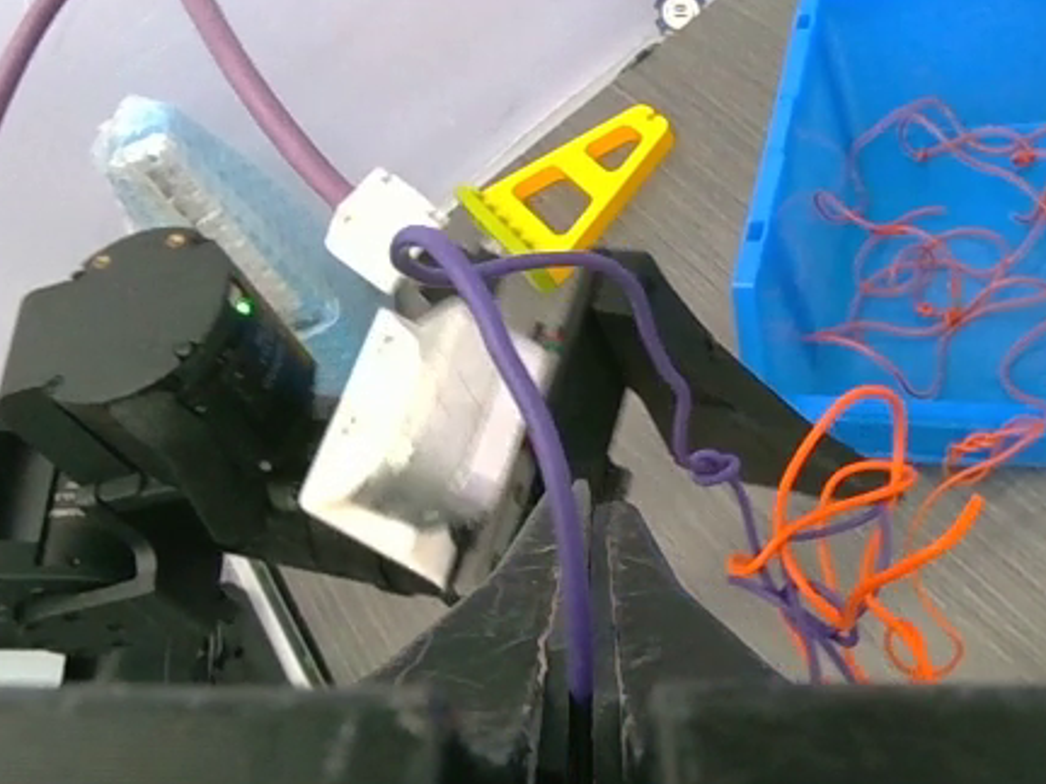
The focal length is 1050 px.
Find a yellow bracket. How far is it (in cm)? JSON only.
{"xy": [635, 129], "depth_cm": 67.6}
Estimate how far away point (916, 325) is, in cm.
54.4
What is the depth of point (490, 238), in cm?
68.8
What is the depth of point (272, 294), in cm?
59.3
